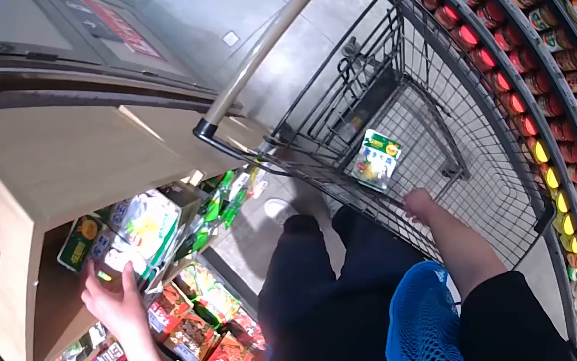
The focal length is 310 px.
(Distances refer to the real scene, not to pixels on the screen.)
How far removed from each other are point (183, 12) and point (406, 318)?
5.097ft

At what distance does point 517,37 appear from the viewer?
0.653 meters

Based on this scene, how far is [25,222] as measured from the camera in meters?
0.159

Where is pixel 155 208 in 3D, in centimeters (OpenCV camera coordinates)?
(-18.8, 3.6, 40.3)

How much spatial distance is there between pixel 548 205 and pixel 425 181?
0.397m

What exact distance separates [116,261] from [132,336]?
5.15 inches

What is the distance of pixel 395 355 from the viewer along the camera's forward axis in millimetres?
243

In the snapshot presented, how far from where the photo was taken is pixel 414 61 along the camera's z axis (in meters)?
1.158

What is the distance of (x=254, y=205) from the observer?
141.5 centimetres

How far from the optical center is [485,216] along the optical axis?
2.674ft

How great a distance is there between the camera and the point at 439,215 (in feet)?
1.783

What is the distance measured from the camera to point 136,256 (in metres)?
0.423

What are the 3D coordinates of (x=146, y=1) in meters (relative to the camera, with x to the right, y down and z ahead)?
(-0.750, -1.056, 1.376)

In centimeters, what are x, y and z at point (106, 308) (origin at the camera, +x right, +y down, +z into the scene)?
(-25.3, 17.1, 34.0)

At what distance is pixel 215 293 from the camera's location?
52.60 inches
